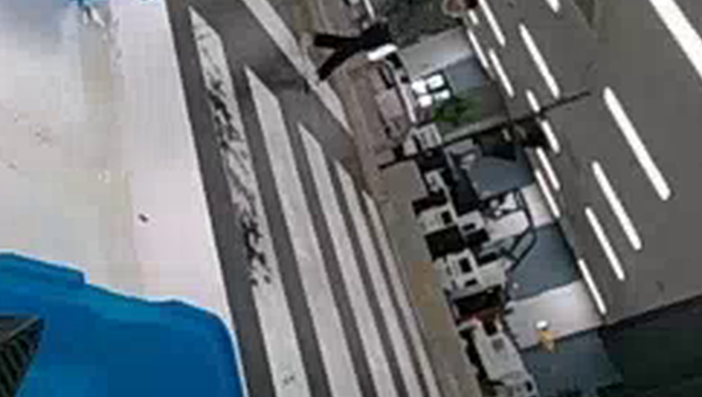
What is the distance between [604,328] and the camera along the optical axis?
1641 mm

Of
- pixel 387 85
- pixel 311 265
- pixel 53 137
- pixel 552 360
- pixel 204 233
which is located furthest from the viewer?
pixel 552 360

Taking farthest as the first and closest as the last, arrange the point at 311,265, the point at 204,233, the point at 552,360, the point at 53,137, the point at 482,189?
the point at 552,360
the point at 482,189
the point at 311,265
the point at 204,233
the point at 53,137

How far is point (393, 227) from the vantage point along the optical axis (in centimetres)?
735.2

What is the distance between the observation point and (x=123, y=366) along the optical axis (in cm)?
42.0

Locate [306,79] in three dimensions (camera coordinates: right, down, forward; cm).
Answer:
(-43.8, -112.5, 587.7)

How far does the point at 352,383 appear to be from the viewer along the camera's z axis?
3.700 m

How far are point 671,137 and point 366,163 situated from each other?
9.878ft

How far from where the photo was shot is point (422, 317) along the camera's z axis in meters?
7.116

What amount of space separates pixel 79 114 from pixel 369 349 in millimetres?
4027

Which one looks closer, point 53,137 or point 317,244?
point 53,137

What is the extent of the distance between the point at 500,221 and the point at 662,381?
913.9cm

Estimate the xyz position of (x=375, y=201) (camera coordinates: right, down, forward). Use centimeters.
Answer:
(24.6, 2.0, 721.4)

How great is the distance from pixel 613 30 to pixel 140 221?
5.978m

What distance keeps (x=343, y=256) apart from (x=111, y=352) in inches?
166.28

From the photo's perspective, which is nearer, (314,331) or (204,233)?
(204,233)

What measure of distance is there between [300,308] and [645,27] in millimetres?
3649

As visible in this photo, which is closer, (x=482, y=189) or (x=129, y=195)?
(x=129, y=195)

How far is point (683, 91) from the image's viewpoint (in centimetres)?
498.1

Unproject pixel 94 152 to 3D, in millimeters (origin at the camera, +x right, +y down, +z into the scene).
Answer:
(-219, -39, 511)

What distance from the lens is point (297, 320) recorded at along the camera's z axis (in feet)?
10.560

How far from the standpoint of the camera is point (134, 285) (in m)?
0.504

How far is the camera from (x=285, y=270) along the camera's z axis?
129.58 inches
